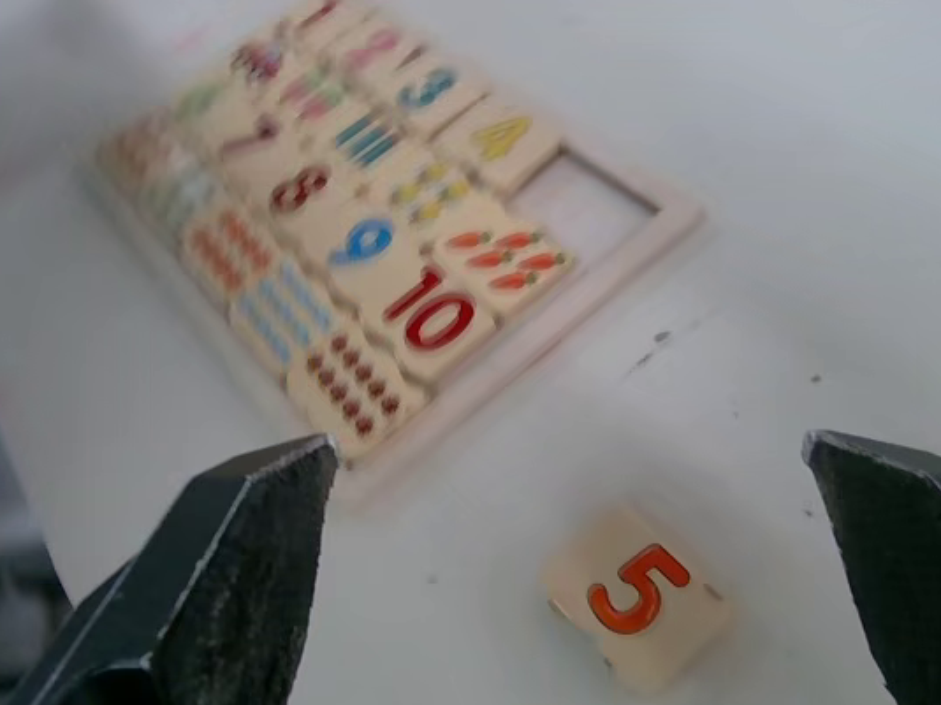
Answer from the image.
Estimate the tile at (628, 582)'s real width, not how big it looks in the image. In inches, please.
~1.4 in
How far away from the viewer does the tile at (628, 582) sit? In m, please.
~0.151 m
